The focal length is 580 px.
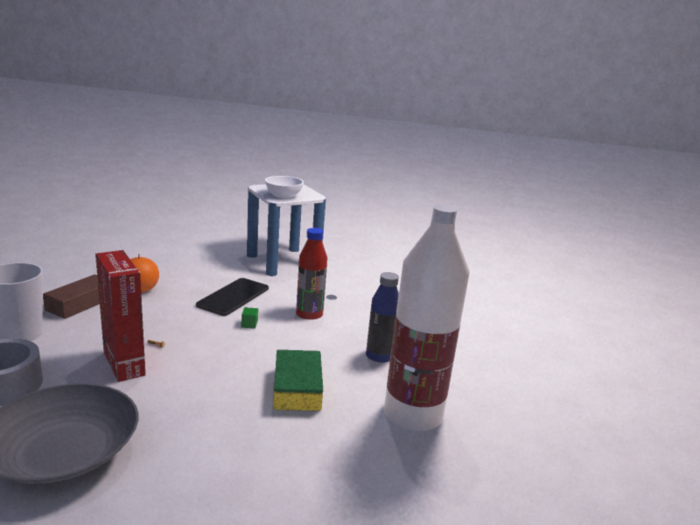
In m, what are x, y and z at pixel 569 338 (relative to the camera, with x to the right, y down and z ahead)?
(0.418, 0.144, 1.104)

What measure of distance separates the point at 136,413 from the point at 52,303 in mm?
389

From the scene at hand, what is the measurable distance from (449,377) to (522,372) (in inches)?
9.29

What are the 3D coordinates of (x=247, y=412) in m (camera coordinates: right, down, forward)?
(-0.144, 0.211, 0.813)

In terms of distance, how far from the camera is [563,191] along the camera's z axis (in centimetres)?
220.6

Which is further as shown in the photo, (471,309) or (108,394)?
(471,309)

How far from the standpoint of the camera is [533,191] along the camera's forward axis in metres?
2.163

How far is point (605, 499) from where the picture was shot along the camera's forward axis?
2.356 feet

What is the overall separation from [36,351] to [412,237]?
97.9 cm

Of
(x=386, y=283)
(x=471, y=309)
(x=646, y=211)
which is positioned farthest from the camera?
(x=646, y=211)

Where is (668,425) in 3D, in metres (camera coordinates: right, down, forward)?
(0.480, 0.246, 0.872)

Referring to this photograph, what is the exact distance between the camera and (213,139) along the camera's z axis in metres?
2.525

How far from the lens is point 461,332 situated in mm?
1089

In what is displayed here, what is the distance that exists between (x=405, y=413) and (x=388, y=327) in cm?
17.3

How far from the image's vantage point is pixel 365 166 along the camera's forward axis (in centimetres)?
229.5

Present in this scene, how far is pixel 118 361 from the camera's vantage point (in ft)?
2.753

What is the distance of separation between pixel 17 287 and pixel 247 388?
38.1 centimetres

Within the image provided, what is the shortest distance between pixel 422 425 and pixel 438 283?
0.217 metres

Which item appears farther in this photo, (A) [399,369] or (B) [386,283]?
(B) [386,283]

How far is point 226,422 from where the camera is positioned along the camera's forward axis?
0.790 meters

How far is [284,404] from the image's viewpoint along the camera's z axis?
2.690 feet

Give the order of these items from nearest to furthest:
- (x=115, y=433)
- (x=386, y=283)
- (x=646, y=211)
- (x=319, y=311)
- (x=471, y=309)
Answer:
1. (x=115, y=433)
2. (x=386, y=283)
3. (x=319, y=311)
4. (x=471, y=309)
5. (x=646, y=211)
